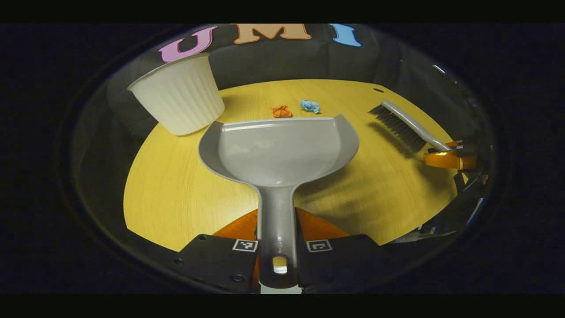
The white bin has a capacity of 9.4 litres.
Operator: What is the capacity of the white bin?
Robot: The white bin has a capacity of 9.4 litres.
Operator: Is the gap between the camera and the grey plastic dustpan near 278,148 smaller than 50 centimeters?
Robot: yes
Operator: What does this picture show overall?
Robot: A wide-angle view of a wooden table shows a gripper with a grey dustpan, two small crumpled scraps, a tilted white bin and a brush held by a second gripper.
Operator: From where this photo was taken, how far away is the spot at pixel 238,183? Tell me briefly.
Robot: The camera is 21.8 centimeters from the spot at pixel 238,183.
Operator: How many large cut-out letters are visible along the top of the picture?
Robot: There are three large letters visible along the top.
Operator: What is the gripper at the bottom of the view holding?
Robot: A grey dustpan's handle
